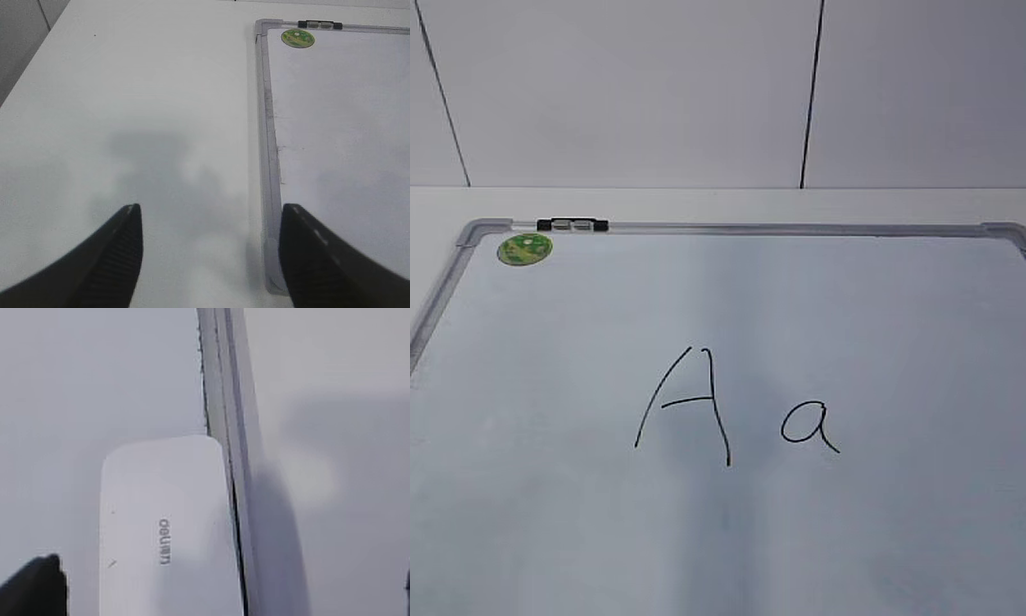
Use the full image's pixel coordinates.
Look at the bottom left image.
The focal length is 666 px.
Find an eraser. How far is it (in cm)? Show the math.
Position in the image: (172, 571)
Endpoints: (99, 578), (239, 564)
Span in pixels = sqrt((239 - 99)^2 + (578 - 564)^2) = 141 px
Actual span: about 6.1 cm
Depth = focal length * actual span / span in pixels = 666 * 6.1 / 141 = 28.8 cm
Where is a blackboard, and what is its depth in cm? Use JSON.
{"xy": [4, 316], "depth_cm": 44.5}
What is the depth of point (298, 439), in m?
0.378
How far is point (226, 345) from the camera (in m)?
0.416
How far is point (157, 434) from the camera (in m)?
0.379
